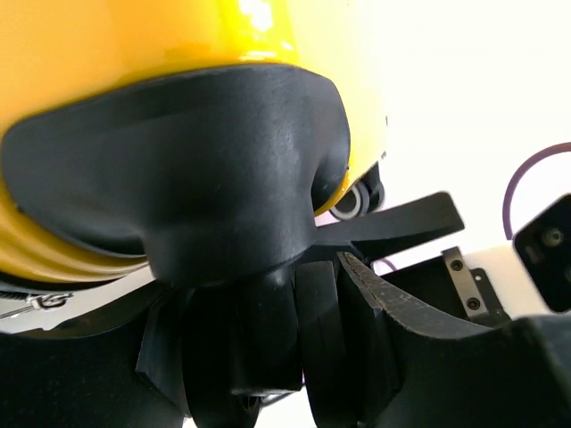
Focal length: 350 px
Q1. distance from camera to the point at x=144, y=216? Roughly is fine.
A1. 7cm

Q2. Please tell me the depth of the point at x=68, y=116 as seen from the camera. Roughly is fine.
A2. 7cm

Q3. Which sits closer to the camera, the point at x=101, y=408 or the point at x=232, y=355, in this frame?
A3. The point at x=101, y=408

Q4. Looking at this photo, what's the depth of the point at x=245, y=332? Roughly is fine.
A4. 9cm

